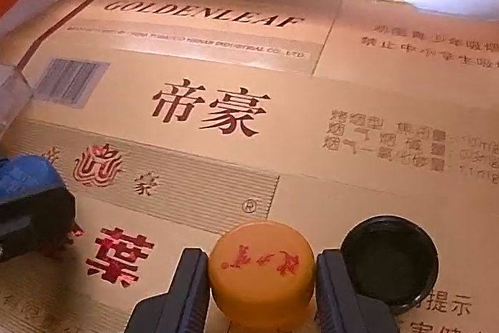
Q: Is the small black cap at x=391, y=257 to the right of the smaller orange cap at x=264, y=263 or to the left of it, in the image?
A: right
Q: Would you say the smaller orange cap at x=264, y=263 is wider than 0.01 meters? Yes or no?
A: yes
